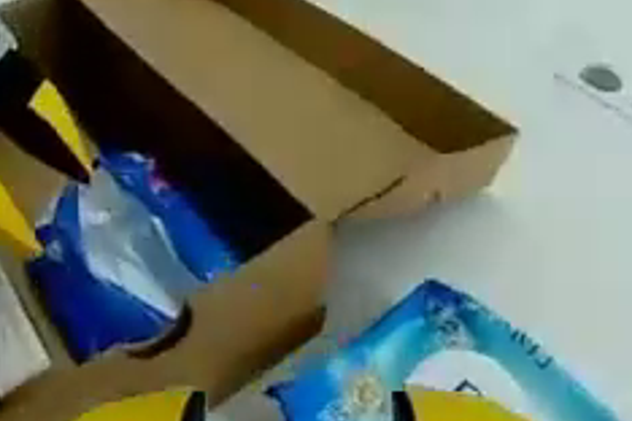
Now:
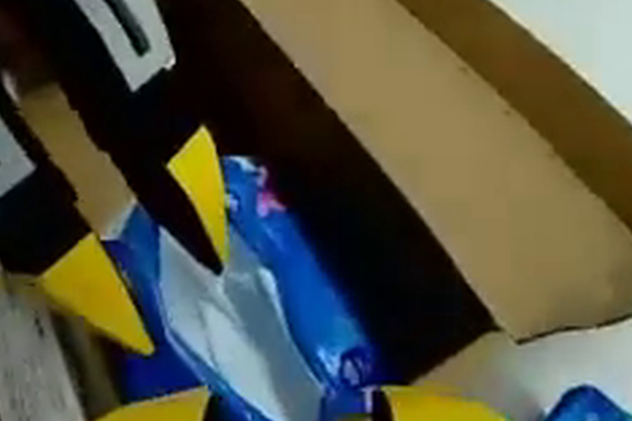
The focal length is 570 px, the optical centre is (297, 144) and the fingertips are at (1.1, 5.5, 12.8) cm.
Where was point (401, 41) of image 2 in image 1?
[252, 54]
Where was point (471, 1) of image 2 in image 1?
[309, 14]
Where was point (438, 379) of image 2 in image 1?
[278, 257]
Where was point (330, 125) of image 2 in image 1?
[198, 119]
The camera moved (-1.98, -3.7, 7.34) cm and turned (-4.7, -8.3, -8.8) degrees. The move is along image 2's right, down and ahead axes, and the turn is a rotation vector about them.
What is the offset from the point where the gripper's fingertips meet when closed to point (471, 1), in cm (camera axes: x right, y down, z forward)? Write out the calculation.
Same point in image 1: (309, 14)
Lens distortion: too large to triangulate
Estimated depth ≈ 32.3 cm
Right of the camera ≈ 10.4 cm
Down from the camera ≈ -8.6 cm
From the fingertips = (right, down, depth) - fingertips = (10.4, -8.6, 32.3) - (1.1, 5.5, 12.8) = (9.3, -14.1, 19.5) cm
Between the fingers? no
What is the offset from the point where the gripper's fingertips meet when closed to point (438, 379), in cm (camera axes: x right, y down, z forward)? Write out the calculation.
Same point in image 1: (278, 257)
Lens distortion: too large to triangulate
Estimated depth ≈ 13.9 cm
Right of the camera ≈ 3.8 cm
Down from the camera ≈ 6.3 cm
From the fingertips = (right, down, depth) - fingertips = (3.8, 6.3, 13.9) - (1.1, 5.5, 12.8) = (2.7, 0.8, 1.1) cm
Between the fingers? maybe
